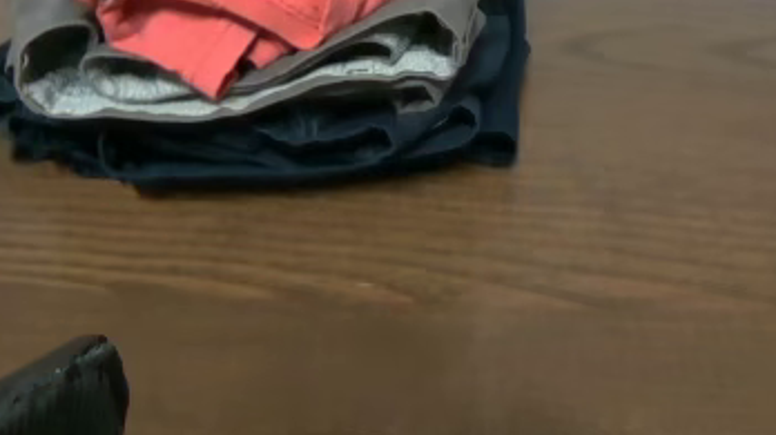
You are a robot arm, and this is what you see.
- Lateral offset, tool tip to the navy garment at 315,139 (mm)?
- Left: 73 millimeters.
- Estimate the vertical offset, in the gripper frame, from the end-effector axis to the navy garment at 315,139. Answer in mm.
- Down: 92 millimeters.
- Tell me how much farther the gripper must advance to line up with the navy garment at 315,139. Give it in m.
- 0.237 meters.
